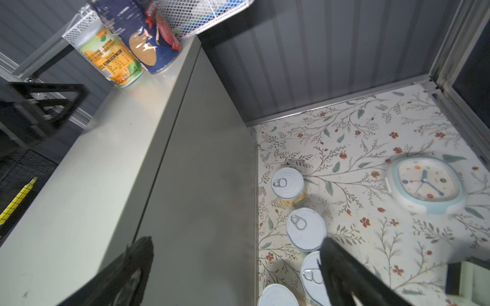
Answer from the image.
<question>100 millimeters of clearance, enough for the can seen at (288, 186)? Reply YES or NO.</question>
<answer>YES</answer>
